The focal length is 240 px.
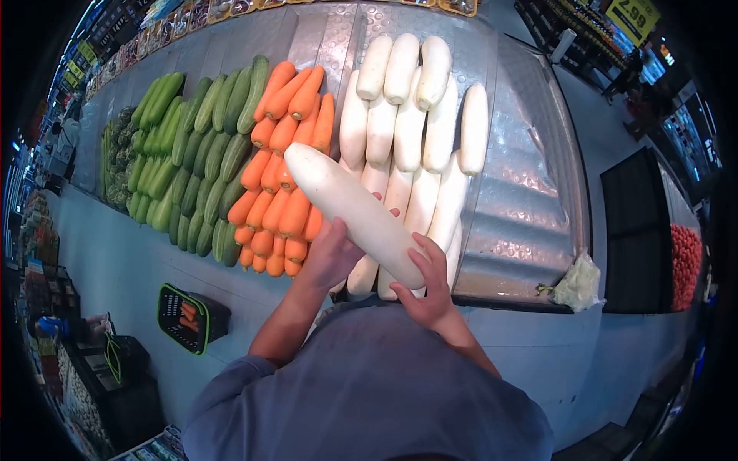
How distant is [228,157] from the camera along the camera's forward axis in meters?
0.544

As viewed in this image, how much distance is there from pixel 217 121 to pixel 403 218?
1.915ft

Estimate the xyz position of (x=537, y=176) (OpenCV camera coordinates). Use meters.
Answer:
(0.508, -0.159, 0.562)

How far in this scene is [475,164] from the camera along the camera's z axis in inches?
18.73

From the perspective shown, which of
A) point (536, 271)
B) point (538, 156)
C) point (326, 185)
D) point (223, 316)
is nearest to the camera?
point (326, 185)

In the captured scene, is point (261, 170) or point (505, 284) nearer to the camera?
point (261, 170)

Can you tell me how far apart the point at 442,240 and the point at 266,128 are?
49.6 cm

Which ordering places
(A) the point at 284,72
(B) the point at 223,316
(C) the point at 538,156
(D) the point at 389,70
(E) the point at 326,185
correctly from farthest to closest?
(B) the point at 223,316
(C) the point at 538,156
(A) the point at 284,72
(D) the point at 389,70
(E) the point at 326,185

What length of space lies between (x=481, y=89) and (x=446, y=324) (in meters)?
0.537

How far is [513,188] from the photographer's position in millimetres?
585

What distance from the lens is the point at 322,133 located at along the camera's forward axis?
48.6 centimetres

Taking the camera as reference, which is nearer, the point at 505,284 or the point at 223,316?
the point at 505,284

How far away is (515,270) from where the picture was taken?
0.638 metres

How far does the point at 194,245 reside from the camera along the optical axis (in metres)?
0.607

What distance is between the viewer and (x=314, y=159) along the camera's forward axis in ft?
0.972

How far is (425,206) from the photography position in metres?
0.534

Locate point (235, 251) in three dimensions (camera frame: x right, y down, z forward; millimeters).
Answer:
(-368, 60, 583)

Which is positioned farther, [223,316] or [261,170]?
[223,316]

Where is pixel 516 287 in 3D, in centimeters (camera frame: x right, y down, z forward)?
(48.5, 18.8, 64.9)

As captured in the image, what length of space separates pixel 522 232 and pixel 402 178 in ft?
1.369

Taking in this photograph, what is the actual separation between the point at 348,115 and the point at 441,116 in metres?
0.214

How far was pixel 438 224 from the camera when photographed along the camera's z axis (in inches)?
20.78

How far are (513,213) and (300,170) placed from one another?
1.993 ft
